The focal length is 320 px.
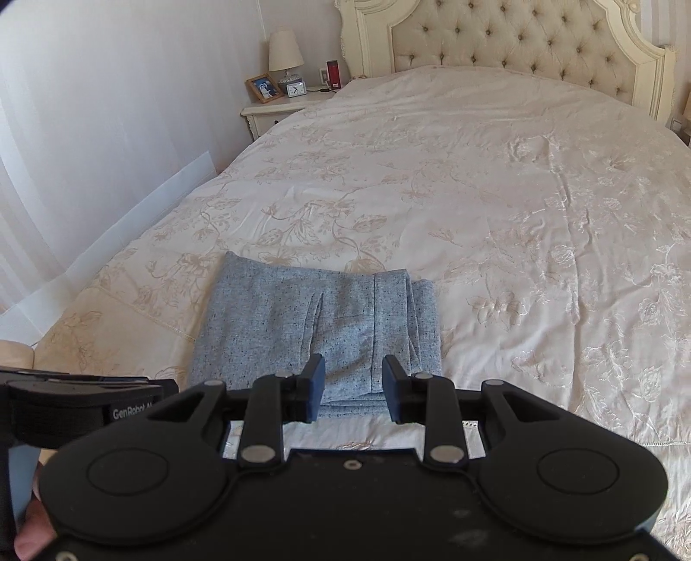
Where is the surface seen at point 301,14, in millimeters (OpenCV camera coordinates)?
(-353, -1705, 1450)

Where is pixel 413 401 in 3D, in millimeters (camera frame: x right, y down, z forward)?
(17, 37, 92)

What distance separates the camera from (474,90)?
107.2 centimetres

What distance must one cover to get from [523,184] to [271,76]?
1.691 m

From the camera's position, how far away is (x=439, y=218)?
0.580 metres

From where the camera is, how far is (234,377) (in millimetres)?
399

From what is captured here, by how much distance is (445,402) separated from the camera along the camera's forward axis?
7.8 cm

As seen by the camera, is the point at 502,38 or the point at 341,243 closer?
the point at 341,243

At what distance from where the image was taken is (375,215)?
0.600 m

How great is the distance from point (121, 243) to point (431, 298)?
137.0 cm

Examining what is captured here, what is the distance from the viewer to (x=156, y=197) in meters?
1.245

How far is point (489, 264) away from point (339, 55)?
1.822 m

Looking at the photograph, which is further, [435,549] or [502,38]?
[502,38]

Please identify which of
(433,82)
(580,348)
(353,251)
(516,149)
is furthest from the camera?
(433,82)

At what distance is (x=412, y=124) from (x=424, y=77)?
0.534m

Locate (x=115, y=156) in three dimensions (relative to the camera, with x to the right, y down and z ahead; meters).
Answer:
(-1.055, -0.547, 1.002)

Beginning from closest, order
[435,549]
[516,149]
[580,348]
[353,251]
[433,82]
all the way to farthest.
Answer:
[435,549], [580,348], [353,251], [516,149], [433,82]

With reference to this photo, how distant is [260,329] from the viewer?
447mm

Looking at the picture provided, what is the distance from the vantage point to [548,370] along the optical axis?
351mm

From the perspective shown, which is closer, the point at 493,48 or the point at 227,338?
the point at 227,338

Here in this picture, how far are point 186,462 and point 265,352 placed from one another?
0.391m

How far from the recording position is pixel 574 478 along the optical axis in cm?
4.1

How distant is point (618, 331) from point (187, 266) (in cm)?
76.6
